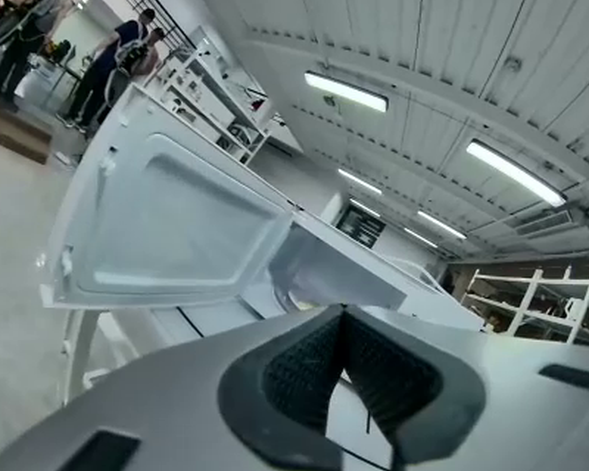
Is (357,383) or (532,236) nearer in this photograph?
(357,383)

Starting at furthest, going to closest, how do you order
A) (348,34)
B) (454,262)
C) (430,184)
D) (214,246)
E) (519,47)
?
(454,262), (430,184), (348,34), (519,47), (214,246)

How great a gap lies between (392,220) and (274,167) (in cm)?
267.1

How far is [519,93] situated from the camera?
996mm

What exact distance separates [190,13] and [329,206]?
13.217ft

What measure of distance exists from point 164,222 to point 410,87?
235.9cm

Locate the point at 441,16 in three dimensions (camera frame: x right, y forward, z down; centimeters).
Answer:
(103.7, 93.2, -162.6)

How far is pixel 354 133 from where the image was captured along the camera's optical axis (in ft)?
11.337

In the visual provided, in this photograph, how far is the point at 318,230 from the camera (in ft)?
1.450

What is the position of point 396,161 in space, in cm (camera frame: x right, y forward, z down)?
(167.1, 324.7, -121.0)

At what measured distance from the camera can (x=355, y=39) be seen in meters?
1.687

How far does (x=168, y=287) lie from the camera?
0.314 metres

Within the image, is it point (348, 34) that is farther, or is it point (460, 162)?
point (460, 162)

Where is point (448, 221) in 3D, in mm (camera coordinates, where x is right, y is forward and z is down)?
(3038, 3761, -196)

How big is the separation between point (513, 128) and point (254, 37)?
348.4cm

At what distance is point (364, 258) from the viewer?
40.2 centimetres

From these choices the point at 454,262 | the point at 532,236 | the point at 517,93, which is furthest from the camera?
the point at 454,262

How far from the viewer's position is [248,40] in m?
2.525

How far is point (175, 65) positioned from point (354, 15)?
2.036 metres

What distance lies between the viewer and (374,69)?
5.842 ft

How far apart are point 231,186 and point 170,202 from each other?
0.260ft

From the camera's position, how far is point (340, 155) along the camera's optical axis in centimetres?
429.2

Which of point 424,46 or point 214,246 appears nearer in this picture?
point 214,246
